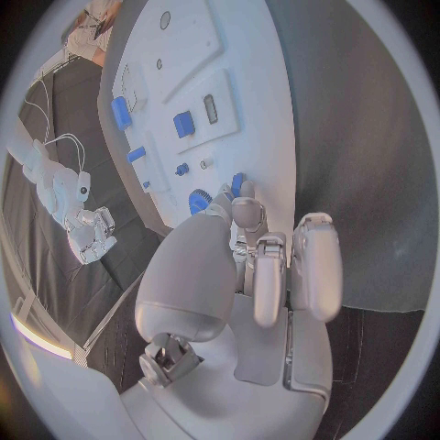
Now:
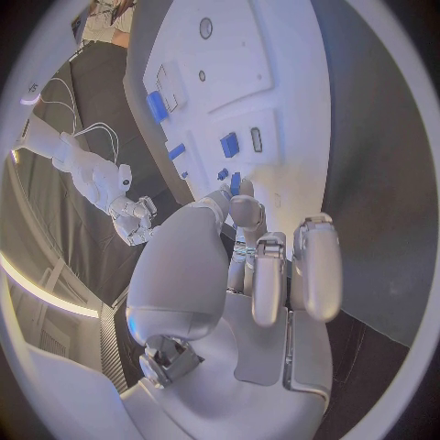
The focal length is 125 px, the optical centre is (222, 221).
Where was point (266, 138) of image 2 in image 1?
[220, 103]
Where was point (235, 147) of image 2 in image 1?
[189, 125]
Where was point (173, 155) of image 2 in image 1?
[132, 157]
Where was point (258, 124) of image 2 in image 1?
[210, 90]
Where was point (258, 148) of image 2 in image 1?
[213, 119]
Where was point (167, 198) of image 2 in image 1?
[136, 225]
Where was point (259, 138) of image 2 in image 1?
[213, 106]
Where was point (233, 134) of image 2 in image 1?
[187, 112]
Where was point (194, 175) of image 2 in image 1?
[156, 183]
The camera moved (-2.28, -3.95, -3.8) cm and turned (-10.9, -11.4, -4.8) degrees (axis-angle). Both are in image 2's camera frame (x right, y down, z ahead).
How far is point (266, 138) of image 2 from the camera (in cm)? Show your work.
Same point in image 1: (220, 103)
Lens distortion: too large to triangulate
Depth by eye: about 12.1 cm
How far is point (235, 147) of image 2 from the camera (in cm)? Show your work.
Same point in image 1: (189, 125)
Lens distortion: too large to triangulate
Depth by eye: about 15.3 cm
